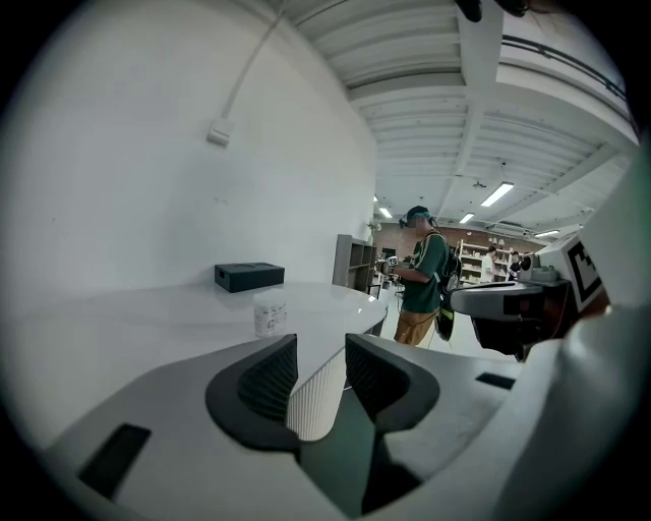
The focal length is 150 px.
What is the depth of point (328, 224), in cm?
112.3
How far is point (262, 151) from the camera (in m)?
0.59
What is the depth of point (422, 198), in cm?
338.1
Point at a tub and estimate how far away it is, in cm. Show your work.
Position in the image: (270, 314)
Opposite edges: (253, 312), (286, 312)
Apparent size = 286 - 253 = 33 px
Actual size ≈ 6.3 cm
Distance = focal length × actual size / apparent size = 150 × 6.3 / 33 = 28.6 cm
